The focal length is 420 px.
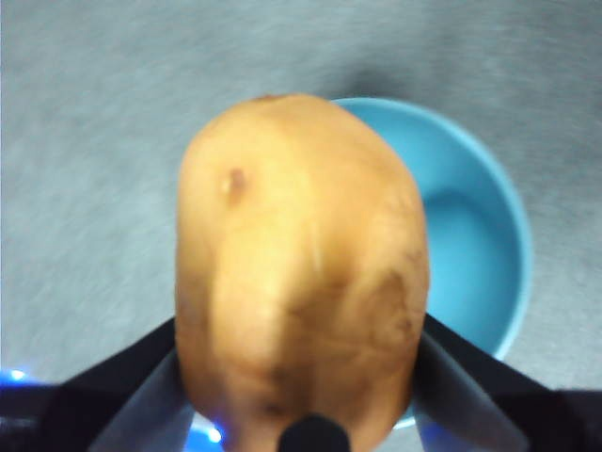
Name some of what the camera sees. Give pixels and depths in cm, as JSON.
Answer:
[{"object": "potato", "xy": [301, 273], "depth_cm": 7.0}]

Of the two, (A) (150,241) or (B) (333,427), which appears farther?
(A) (150,241)

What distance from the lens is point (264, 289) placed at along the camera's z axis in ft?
0.229

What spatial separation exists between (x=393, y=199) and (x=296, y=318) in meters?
0.029

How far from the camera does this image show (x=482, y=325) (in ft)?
0.532

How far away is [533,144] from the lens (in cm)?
19.8

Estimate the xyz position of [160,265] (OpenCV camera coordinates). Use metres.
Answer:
(-0.077, 0.021, 0.222)

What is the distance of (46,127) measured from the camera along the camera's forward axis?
218 mm

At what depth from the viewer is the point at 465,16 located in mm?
194

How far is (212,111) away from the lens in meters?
0.209

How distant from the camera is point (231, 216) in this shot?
0.075m

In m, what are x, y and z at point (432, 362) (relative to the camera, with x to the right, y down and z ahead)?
(0.029, 0.032, 0.098)

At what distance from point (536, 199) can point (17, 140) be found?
0.261 meters

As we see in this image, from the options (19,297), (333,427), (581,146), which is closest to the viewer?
(333,427)

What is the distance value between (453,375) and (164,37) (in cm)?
19.7

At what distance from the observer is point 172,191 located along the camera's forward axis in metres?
0.216

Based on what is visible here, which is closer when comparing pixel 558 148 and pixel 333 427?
pixel 333 427

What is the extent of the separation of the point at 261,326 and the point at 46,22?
22.1cm
